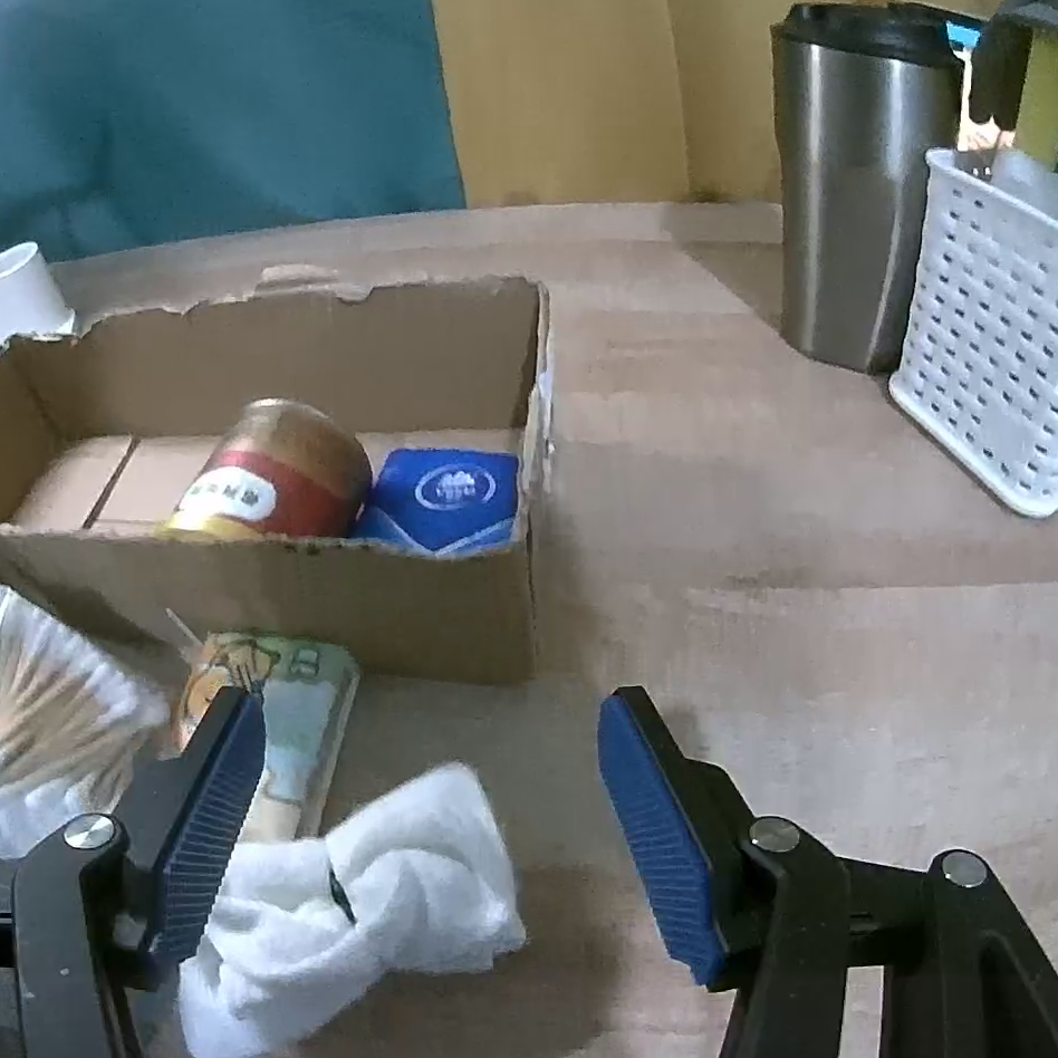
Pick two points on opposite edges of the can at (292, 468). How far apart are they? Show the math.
Real span ≈ 5.5 cm
Edge pixels: (203, 468), (371, 468)
Span in the image = 371 − 203 = 168 px
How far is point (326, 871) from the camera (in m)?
0.15
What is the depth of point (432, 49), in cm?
38.1
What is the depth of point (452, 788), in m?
0.15
